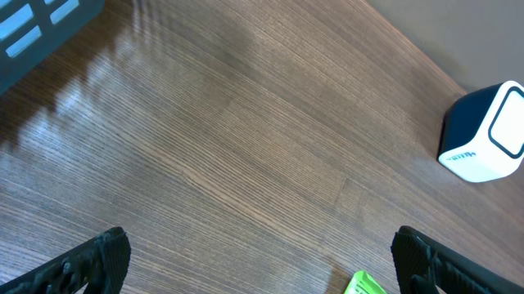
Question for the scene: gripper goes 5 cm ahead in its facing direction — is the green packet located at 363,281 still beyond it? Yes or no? Yes
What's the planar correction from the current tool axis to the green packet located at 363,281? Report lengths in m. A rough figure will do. Go 0.11 m to the right and 0.18 m down.
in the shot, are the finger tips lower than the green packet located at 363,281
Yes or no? No.
